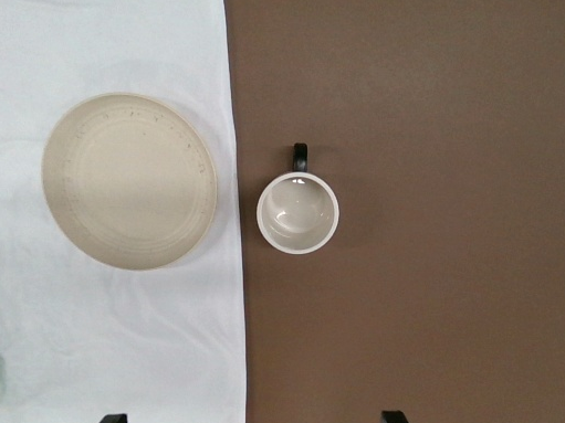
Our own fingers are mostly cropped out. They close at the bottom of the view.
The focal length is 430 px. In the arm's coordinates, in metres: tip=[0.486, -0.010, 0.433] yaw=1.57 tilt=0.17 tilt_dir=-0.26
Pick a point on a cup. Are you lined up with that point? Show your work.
Cup: at (299, 208)
Going straight down, the gripper lands at: (286, 219)
Gap right in the picture ~ 0.017 m
Gap up in the picture ~ 0.015 m
Picture right, in the arm's axes = (cos(yaw), sin(yaw)) = (cos(1.57), sin(1.57)) = (0.001, 1.000)
Picture up, in the arm's axes = (-sin(yaw), cos(yaw)) = (-1.000, 0.001)
Move = gap right * picture right + gap up * picture up = 0.017 * (0.001, 1.000) + 0.015 * (-1.000, 0.001) = (-0.015, 0.017) m
New position = tip + move = (0.486, -0.010) + (-0.015, 0.017) = (0.471, 0.007) m
Length of the move = sqrt((-0.015)**2 + 0.017**2) = 0.023 m
Lined up (within 0.02 m)? 0.023 >= 0.02, so no
